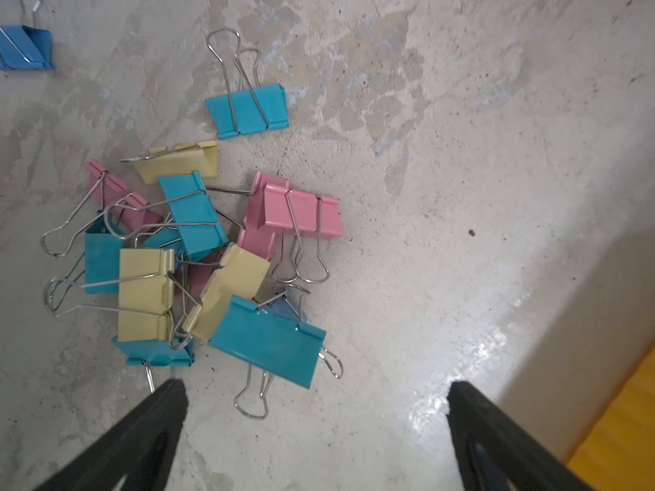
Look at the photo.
**Question:** What distance separates the point at (576, 108) from the blue clip @ (11, 47)? Round it. Spell it out.
**Answer:** fifteen inches

**Question:** The point at (109, 160): less than 3.8 inches from camera?
**Answer:** no

**Question:** Give the depth of the blue clip @ (11, 47) relative to the camera. Round it. Spell it out.
**Answer:** seven inches

